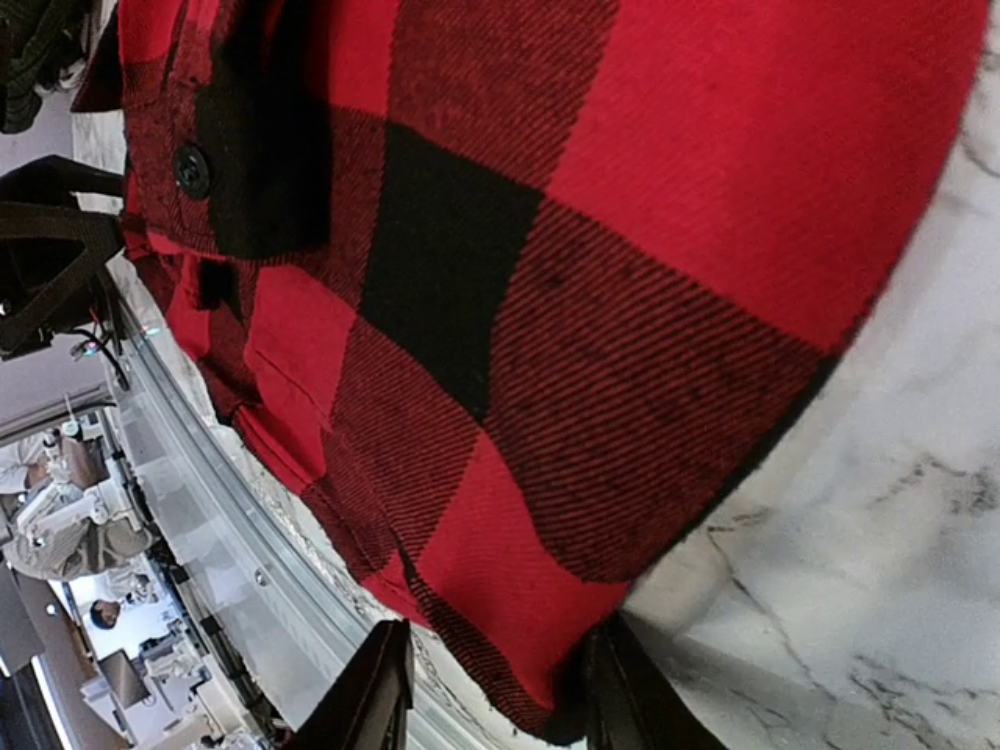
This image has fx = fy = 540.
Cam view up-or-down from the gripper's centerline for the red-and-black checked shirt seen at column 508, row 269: up
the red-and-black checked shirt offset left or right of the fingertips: right 2 millimeters
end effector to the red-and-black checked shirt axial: 8 millimeters
